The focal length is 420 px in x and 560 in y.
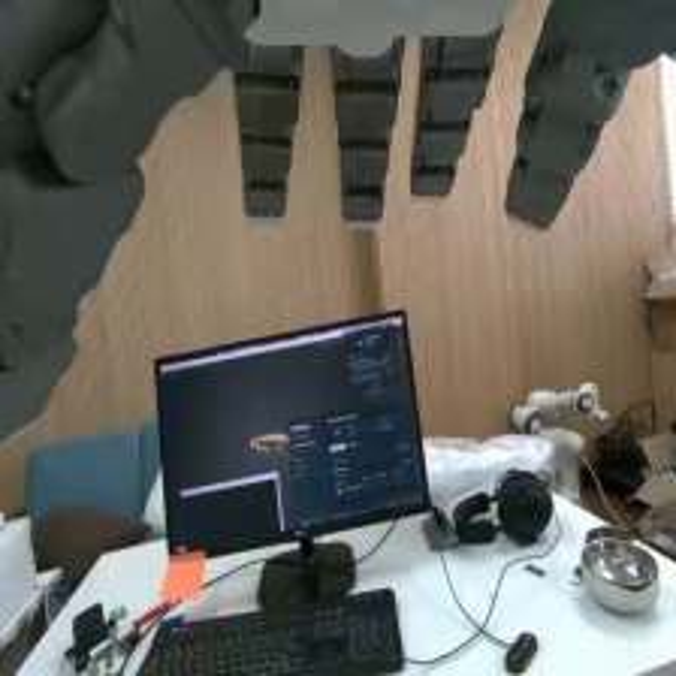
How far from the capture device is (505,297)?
104.22 inches

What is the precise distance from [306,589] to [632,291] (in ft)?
10.09

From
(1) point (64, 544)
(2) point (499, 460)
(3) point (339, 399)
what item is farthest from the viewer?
(1) point (64, 544)

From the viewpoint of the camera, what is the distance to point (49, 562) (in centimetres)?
171.4

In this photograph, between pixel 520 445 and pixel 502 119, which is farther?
pixel 502 119

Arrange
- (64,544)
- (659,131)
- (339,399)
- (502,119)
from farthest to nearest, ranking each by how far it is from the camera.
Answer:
(659,131) → (502,119) → (64,544) → (339,399)

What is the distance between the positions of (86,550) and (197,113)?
1883 mm

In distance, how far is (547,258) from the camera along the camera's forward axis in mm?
2823

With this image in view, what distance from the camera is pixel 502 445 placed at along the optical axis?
1.04 meters

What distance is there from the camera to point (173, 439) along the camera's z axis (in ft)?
2.86

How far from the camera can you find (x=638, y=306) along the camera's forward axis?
9.654ft

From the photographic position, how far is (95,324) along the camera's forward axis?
2.43m

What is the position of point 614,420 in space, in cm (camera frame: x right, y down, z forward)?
(193.7, 45.5, 292.3)

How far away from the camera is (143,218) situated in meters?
2.47

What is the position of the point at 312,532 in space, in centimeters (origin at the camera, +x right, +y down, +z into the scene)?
(-6.2, 30.8, 85.9)

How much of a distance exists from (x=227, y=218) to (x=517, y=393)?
2025 mm

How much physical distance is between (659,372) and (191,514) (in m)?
3.27

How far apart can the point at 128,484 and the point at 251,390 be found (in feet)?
5.44

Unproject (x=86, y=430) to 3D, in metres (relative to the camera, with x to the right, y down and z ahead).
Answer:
(-1.506, 0.415, 2.411)

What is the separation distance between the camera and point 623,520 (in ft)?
8.08

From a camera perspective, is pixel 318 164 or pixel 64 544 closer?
pixel 64 544

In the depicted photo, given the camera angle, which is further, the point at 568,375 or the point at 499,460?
the point at 568,375

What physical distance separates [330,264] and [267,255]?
399 millimetres
